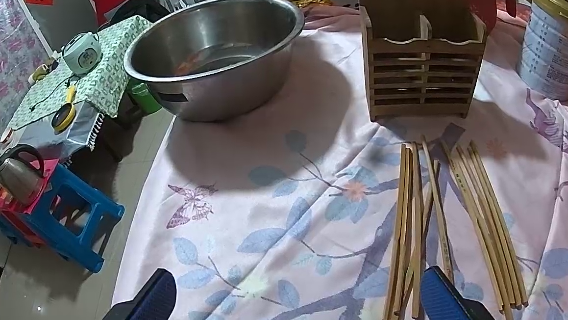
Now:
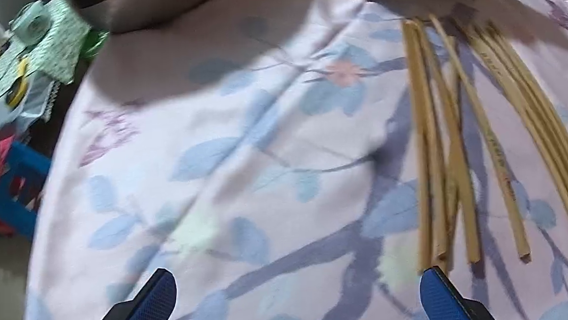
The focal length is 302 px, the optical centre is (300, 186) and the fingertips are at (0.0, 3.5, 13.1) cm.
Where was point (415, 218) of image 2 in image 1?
[385, 289]
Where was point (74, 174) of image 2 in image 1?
[162, 233]
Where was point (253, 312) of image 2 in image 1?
out of view
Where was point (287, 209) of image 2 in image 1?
[311, 277]
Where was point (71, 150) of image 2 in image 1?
[158, 214]
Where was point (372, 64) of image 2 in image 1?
[375, 184]
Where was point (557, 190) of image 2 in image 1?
[489, 276]
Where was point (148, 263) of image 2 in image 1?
[222, 301]
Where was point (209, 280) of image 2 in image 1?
[261, 313]
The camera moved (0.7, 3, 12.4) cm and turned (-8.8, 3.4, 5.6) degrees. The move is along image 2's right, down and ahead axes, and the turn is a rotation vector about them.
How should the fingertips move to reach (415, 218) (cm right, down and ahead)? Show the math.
In image 1: (385, 289)
Lens distortion: too large to triangulate
Depth ≈ 15.7 cm
Right of the camera ≈ 6.4 cm
Down from the camera ≈ 1.8 cm
Offset = (right, down, depth) - fingertips = (6.4, 1.8, 15.7) - (0.0, 3.5, 13.1) = (6.4, -1.7, 2.6) cm
Between the fingers? no
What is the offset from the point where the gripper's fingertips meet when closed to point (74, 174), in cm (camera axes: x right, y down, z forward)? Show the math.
In image 1: (162, 233)
Lens distortion: too large to triangulate
Depth ≈ 19.1 cm
Right of the camera ≈ -17.9 cm
Down from the camera ≈ -0.9 cm
Offset = (right, down, depth) - fingertips = (-17.9, -0.9, 19.1) - (0.0, 3.5, 13.1) = (-17.9, -4.4, 6.0) cm
Between the fingers? no
